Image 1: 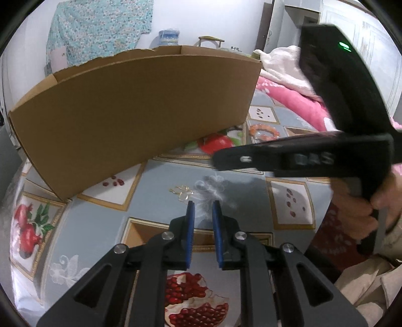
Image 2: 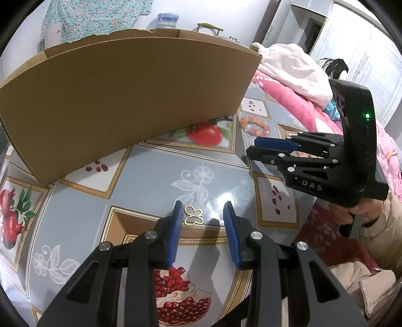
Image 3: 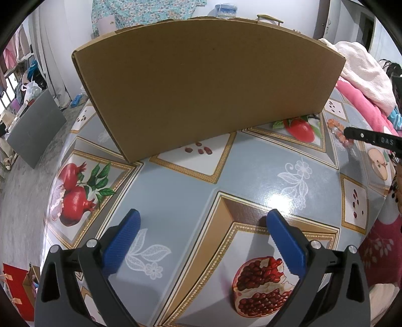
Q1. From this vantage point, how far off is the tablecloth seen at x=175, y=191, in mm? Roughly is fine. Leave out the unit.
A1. 125

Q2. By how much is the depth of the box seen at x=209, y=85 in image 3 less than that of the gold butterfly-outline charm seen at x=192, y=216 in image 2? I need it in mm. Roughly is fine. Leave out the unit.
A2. 29

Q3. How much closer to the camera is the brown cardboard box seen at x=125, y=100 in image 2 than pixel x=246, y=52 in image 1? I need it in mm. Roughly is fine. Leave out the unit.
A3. 1837

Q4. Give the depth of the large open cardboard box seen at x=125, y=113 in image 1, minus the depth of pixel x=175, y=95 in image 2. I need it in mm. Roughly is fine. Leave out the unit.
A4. -26

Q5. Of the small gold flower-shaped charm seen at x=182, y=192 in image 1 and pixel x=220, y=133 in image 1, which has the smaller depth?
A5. small gold flower-shaped charm seen at x=182, y=192 in image 1

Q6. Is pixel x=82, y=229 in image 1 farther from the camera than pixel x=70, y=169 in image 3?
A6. no

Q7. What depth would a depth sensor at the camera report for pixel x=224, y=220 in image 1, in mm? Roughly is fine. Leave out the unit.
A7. 95

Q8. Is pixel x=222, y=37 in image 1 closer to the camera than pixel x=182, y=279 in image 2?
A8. no

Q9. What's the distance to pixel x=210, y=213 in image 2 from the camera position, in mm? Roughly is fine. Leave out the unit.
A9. 133

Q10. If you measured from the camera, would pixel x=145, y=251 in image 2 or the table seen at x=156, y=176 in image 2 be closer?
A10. pixel x=145, y=251 in image 2

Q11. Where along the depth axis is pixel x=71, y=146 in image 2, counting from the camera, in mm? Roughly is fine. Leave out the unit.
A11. 98

